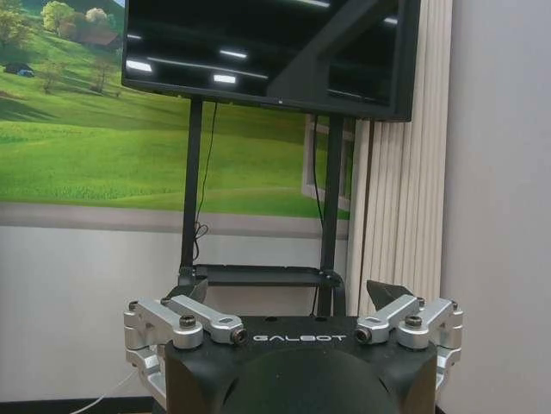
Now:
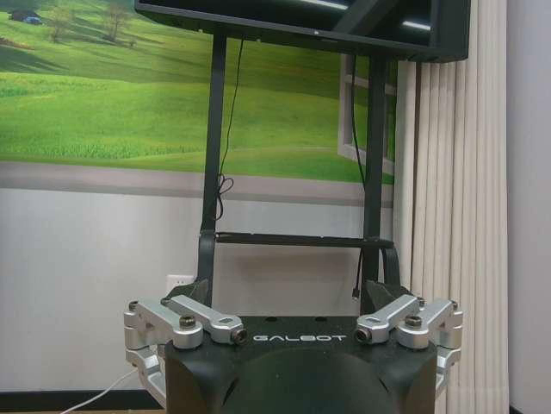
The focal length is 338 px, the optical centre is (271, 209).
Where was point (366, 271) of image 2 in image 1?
[322, 298]
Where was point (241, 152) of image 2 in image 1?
[216, 192]
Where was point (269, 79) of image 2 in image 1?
[241, 127]
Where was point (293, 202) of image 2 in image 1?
[261, 235]
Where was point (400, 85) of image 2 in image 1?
[356, 136]
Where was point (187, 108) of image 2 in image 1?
[167, 153]
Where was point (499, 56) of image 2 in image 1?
[440, 114]
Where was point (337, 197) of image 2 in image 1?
[300, 231]
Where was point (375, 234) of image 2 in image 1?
[329, 267]
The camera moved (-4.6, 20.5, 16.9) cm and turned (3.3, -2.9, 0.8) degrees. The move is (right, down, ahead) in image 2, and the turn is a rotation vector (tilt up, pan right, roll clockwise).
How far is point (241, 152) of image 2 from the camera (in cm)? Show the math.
In image 1: (216, 192)
Lens distortion: small
With the camera's turn undone = (216, 192) rotated by (-3.3, 2.9, -0.8) degrees = (233, 212)
Parallax in y = 212 − 152 = 60 px
Pixels from centre = 212 − 209 = 3 px
Depth = (focal length × move down − pixels from centre × move ahead) ÷ parallax = (338 × 20.5 − 3 × 16.9) ÷ 60 = (6929 − 50.7) ÷ 60 = 6878.3 ÷ 60 = 114.6 cm
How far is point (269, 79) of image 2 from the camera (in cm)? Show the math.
In image 1: (241, 127)
Lens distortion: small
With the camera's turn undone = (241, 127) rotated by (-3.3, 2.9, -0.8) degrees = (257, 148)
Parallax in y = 148 − 79 = 69 px
Pixels from centre = 148 − 209 = -61 px
Depth = (focal length × move down − pixels from centre × move ahead) ÷ parallax = (338 × 20.5 − (-61) × 16.9) ÷ 69 = (6929 − (-1030.9)) ÷ 69 = 7959.9 ÷ 69 = 115.4 cm
